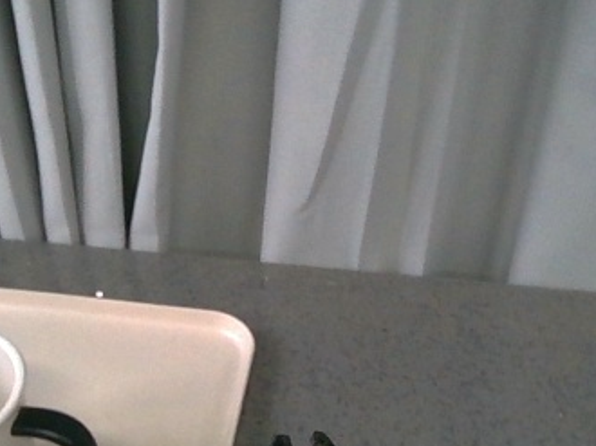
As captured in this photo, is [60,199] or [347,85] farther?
[60,199]

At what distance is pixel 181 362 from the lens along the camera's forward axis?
0.459 m

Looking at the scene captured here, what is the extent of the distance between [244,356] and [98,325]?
4.25 inches

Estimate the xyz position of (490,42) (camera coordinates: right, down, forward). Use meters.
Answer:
(0.120, -0.112, 0.474)

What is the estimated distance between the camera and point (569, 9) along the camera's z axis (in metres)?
0.453

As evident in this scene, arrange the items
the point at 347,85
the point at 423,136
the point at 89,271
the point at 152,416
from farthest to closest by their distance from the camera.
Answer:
the point at 89,271 > the point at 423,136 > the point at 347,85 > the point at 152,416

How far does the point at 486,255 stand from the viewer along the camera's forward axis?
566 millimetres

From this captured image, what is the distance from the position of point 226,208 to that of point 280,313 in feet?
0.338

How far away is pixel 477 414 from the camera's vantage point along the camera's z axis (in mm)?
434

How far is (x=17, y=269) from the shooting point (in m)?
0.546

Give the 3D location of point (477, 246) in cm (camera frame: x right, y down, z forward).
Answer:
(13.6, 1.9, 56.2)

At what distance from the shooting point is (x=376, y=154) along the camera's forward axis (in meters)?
0.494

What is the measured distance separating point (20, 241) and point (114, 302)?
142mm

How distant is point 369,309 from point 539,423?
143 millimetres

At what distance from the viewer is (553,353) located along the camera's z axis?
1.609ft

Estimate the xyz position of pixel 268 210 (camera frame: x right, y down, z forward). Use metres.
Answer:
(-0.023, -0.009, 0.544)

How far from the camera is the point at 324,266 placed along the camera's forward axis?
56.6cm

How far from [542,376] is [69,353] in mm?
309

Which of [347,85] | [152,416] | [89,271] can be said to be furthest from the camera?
[89,271]

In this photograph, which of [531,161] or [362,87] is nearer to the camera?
[362,87]

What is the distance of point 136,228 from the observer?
563 mm

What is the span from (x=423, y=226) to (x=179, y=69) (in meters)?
0.206

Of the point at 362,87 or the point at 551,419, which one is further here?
the point at 362,87
